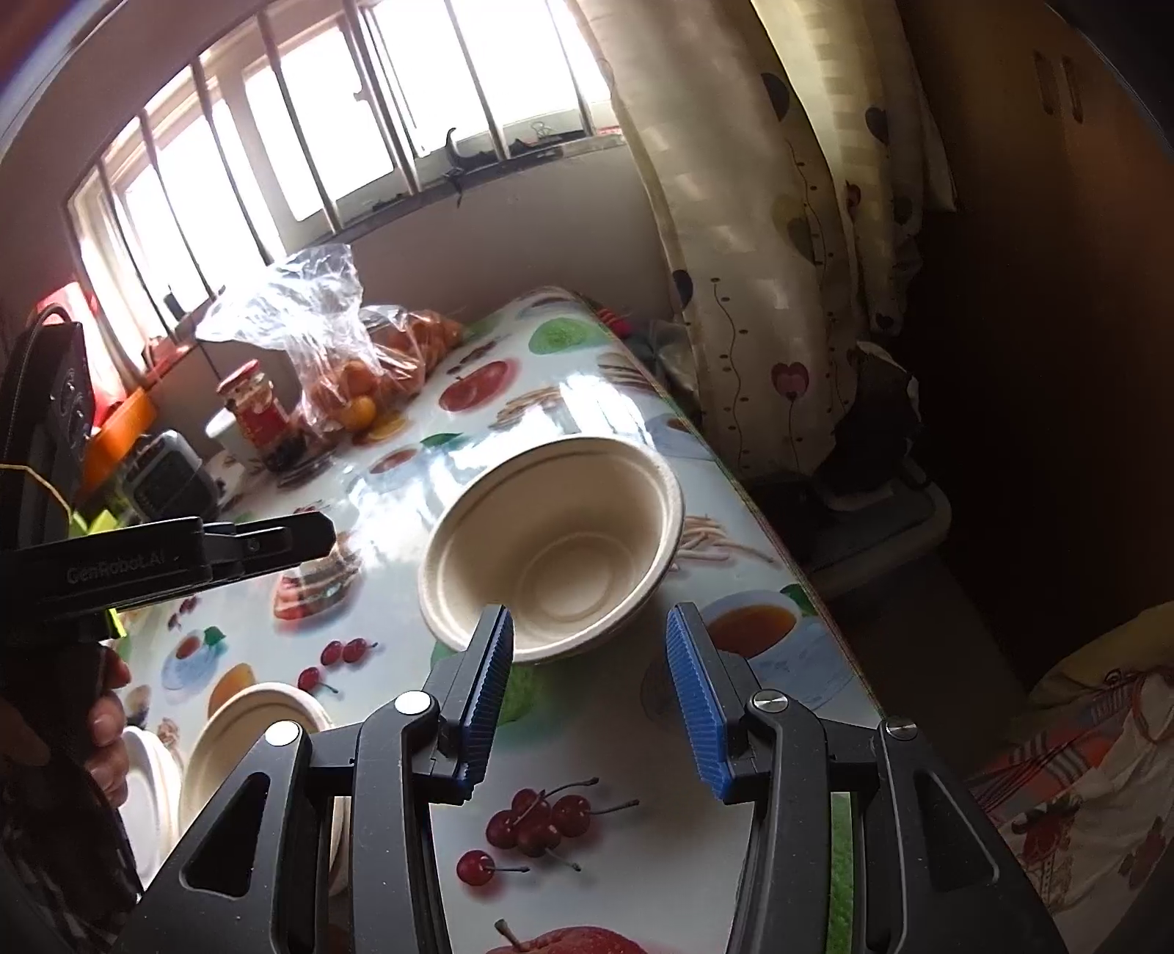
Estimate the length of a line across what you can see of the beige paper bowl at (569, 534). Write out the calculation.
True span ≈ 12.6 cm
Edges: (424, 617), (678, 484)
Span in the image = √((678 − 424)² + (617 − 484)²) = 287 px
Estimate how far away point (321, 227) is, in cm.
57.2
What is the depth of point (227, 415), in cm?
46.1
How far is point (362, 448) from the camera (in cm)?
44.0
